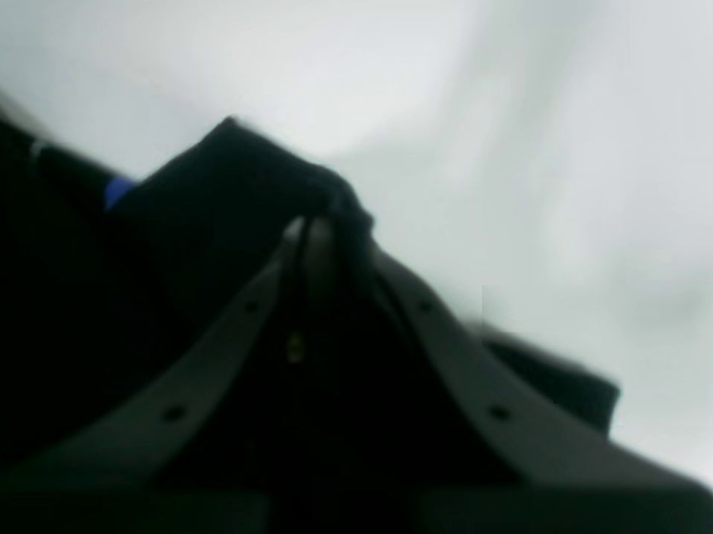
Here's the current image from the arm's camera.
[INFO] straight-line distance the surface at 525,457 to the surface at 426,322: 3 centimetres.
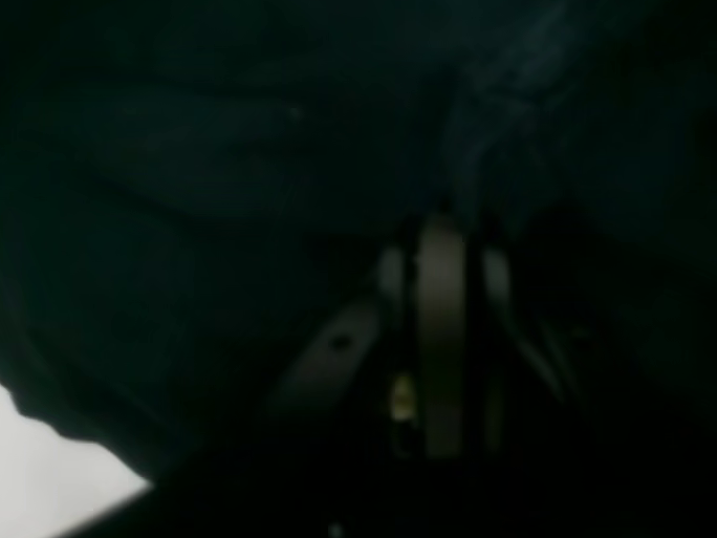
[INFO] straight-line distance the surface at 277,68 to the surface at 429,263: 10 centimetres.
